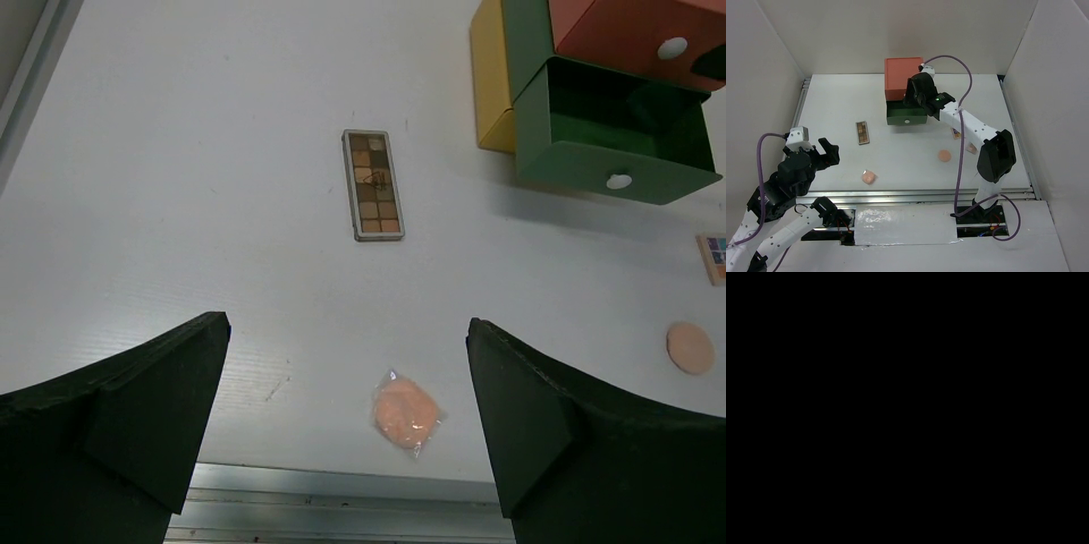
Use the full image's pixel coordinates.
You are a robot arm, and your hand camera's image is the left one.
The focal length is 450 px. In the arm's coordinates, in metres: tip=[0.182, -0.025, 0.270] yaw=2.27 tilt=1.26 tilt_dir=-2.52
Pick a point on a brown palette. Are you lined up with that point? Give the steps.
Brown palette: pixel (373, 200)
Going straight down, the gripper lands at: (280, 398)
Gap right in the picture ≈ 0.081 m
Gap up in the picture ≈ 0.204 m
Picture right, in the arm's axes = (cos(yaw), sin(yaw)) = (cos(2.27), sin(2.27)) = (-0.644, 0.765)
Picture up, in the arm's axes = (-sin(yaw), cos(yaw)) = (-0.765, -0.644)
Move = gap right × picture right + gap up × picture up = 0.081 × (-0.644, 0.765) + 0.204 × (-0.765, -0.644) = (-0.208, -0.069) m
Target = tip + move = (0.182, -0.025) + (-0.208, -0.069) = (-0.026, -0.094) m
Distance to move = √((-0.208)² + (-0.069)²) = 0.219 m
Lined up (within 0.02 m)? 0.219 ≥ 0.02, so no
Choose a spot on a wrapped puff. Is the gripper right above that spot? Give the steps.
Wrapped puff: pixel (405, 414)
Going straight down, the gripper lands at: (280, 398)
Gap right in the picture ≈ 0.112 m
Gap up in the picture ≈ -0.011 m
Picture right, in the arm's axes = (cos(yaw), sin(yaw)) = (cos(2.27), sin(2.27)) = (-0.644, 0.765)
Picture up, in the arm's axes = (-sin(yaw), cos(yaw)) = (-0.765, -0.644)
Move = gap right × picture right + gap up × picture up = 0.112 × (-0.644, 0.765) + (-0.011) × (-0.765, -0.644) = (-0.064, 0.093) m
Target = tip + move = (0.182, -0.025) + (-0.064, 0.093) = (0.118, 0.068) m
Distance to move = √((-0.064)² + 0.093²) = 0.113 m
Lined up (within 0.02 m)? 0.113 ≥ 0.02, so no
